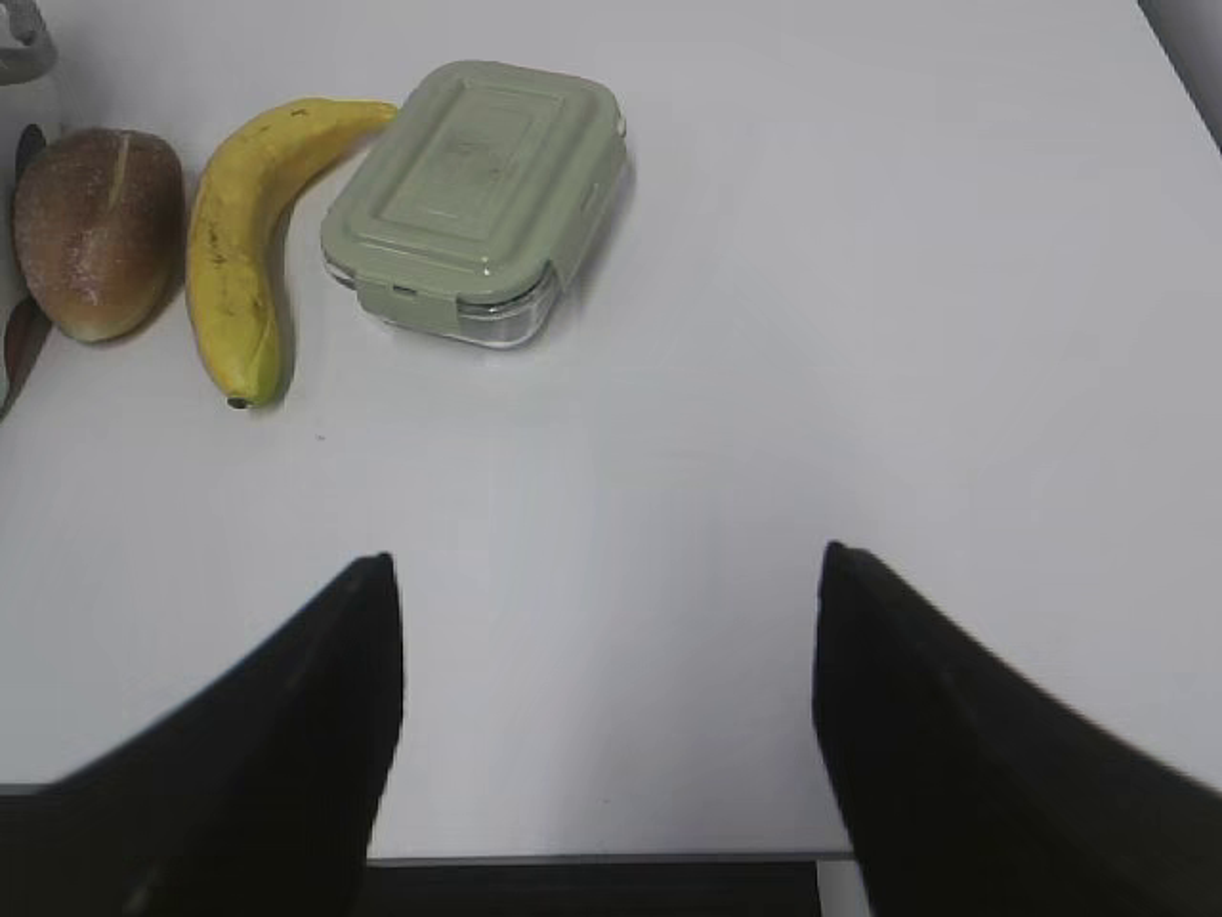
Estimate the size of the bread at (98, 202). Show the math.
True size ≈ 9.8 cm
Edge pixels: (98, 128), (98, 339)
Apparent size = 339 - 128 = 211 px
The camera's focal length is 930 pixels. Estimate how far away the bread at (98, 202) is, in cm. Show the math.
Distance from the camera = focal length × true size / apparent size = 930 × 9.8 / 211 = 43.2 cm
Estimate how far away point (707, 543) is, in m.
0.371
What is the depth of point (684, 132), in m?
0.504
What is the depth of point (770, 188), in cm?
47.7
